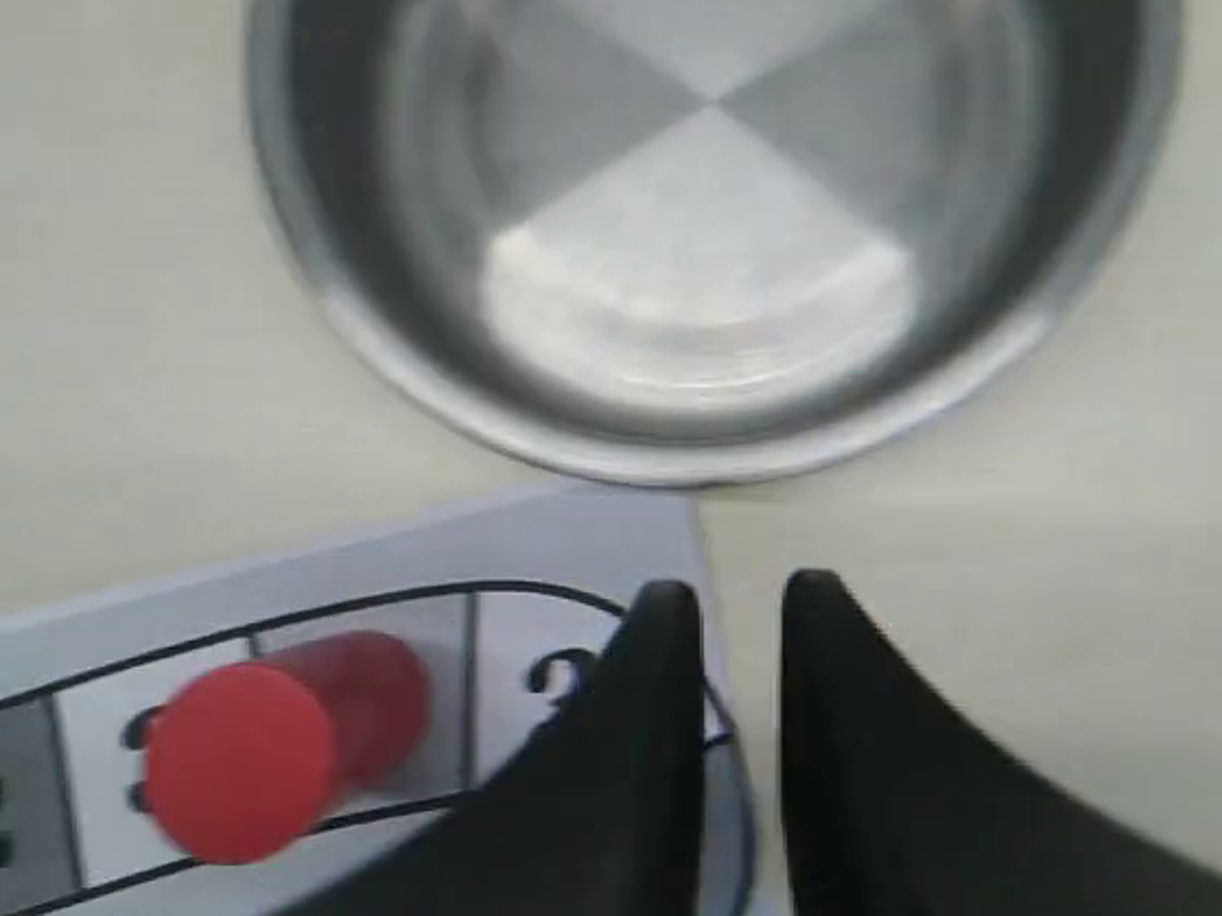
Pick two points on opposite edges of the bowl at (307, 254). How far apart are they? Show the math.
Real size ≈ 16.5 cm
Edge pixels: (272, 205), (1133, 205)
Size in the image = 1133 - 272 = 861 px
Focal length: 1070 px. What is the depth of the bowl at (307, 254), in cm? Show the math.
Distance = focal length × real size / size in the image = 1070 × 16.5 / 861 = 20.5 cm
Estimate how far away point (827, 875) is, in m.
0.089
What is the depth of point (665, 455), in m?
0.203
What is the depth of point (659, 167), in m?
0.251
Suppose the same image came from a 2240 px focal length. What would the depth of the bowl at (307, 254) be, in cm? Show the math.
Distance = focal length × real size / size in the image = 2240 × 16.5 / 861 = 42.9 cm
